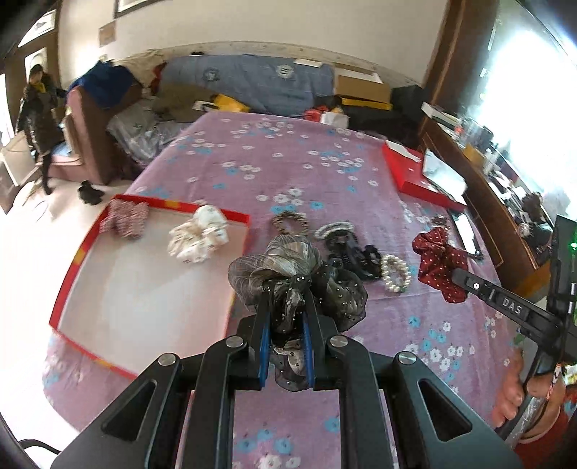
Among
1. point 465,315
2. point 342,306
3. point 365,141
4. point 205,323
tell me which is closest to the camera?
point 342,306

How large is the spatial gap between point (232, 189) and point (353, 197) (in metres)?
0.248

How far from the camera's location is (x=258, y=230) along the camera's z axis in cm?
35.8

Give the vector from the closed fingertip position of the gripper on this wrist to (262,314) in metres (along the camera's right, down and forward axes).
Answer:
(-0.010, -0.003, -0.040)

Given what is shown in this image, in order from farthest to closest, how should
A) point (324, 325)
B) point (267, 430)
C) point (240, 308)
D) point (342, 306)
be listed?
point (240, 308) → point (267, 430) → point (342, 306) → point (324, 325)

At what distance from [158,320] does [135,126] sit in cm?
159.1

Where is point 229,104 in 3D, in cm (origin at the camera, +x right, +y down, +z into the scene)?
(-40.0, -94.8, 129.6)

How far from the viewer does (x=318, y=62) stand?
1.273 metres

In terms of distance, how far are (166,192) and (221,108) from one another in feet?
4.156

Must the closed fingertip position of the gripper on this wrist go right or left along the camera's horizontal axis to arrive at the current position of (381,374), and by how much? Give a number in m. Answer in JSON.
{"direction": "right", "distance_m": 0.033}

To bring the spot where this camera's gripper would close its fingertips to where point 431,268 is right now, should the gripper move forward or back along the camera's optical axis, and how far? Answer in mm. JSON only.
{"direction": "forward", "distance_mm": 66}

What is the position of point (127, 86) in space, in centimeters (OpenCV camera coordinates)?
(-124.9, -120.6, 106.2)

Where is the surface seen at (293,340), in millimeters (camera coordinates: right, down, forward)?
(3, 51, 105)

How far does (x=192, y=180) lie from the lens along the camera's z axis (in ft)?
1.349

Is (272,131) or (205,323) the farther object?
(272,131)

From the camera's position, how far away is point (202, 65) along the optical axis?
1.248 m

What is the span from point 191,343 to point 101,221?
0.854ft

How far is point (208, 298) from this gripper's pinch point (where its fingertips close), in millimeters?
176

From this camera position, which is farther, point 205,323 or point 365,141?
point 365,141

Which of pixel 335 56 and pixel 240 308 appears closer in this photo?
pixel 240 308

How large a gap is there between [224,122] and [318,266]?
0.633m

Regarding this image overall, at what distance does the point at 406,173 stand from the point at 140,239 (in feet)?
1.988

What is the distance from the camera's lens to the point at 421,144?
1.127 metres

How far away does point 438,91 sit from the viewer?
2.976 ft

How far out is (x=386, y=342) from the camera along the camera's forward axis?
10.60 inches

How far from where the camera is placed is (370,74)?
127.3cm

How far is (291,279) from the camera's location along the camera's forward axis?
11.4 cm
